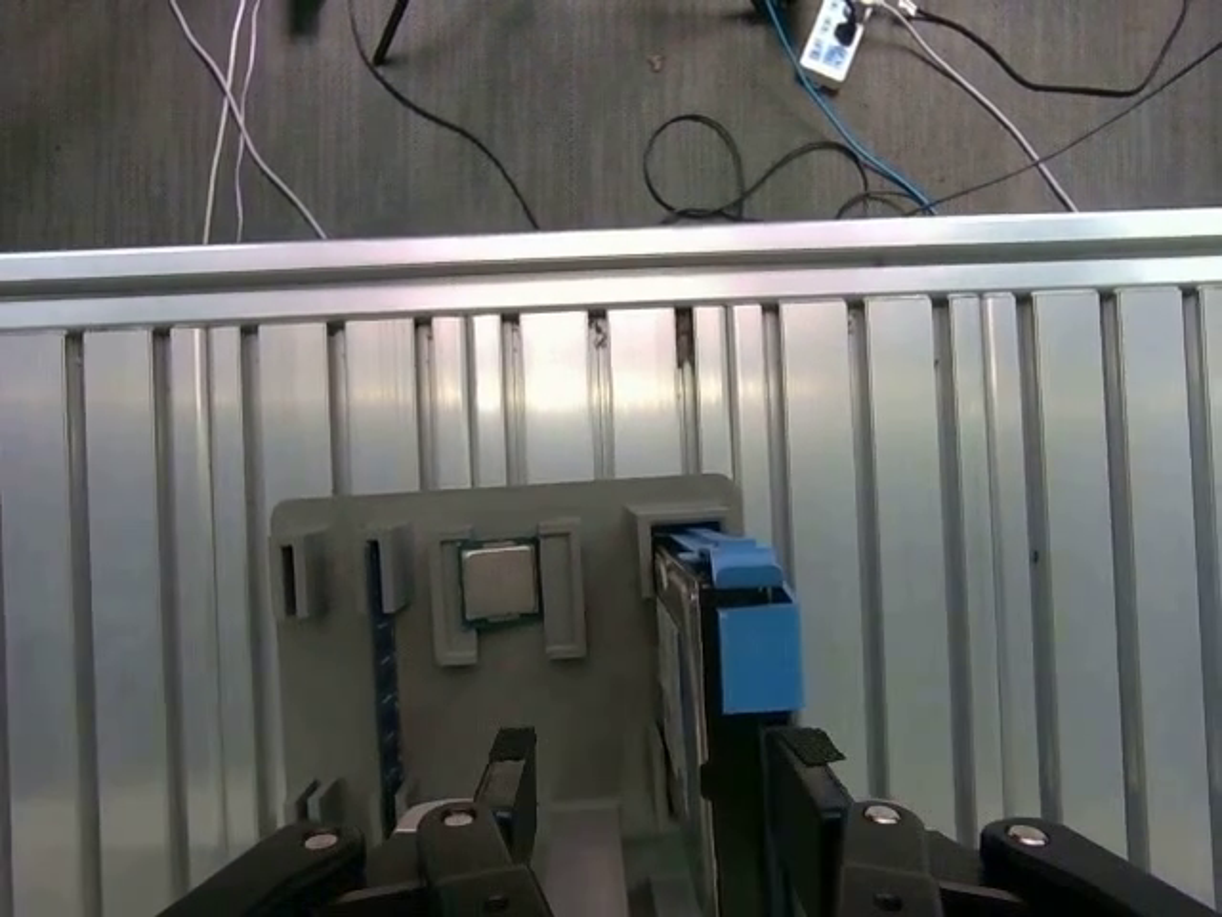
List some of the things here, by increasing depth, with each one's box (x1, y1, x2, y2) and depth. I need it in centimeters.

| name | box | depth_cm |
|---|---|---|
| white power strip | [800, 0, 873, 88] | 119.1 |
| black cable | [642, 113, 920, 224] | 120.8 |

